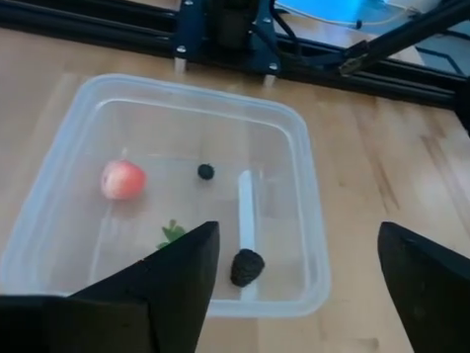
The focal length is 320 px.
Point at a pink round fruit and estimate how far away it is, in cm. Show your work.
Location: (122, 180)
Edges: (102, 179), (146, 179)
Size in the image = 146 - 102 = 44 px
Physical size ≈ 3.1 cm
Depth = focal length · physical size / size in the image = 320 · 3.1 / 44 = 22.5 cm
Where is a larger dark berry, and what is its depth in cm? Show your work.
Location: (248, 266)
Edges: (234, 284), (255, 252)
Size in the image = √((255 - 234)² + (284 - 252)²) = 38 px
Physical size ≈ 2.9 cm
Depth = focal length · physical size / size in the image = 320 · 2.9 / 38 = 24.4 cm
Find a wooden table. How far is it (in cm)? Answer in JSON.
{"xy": [391, 185], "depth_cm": 34.6}
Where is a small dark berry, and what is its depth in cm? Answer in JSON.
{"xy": [205, 172], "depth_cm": 27.6}
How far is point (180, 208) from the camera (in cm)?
26.3
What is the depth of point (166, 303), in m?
0.064
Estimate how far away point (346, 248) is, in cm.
28.6
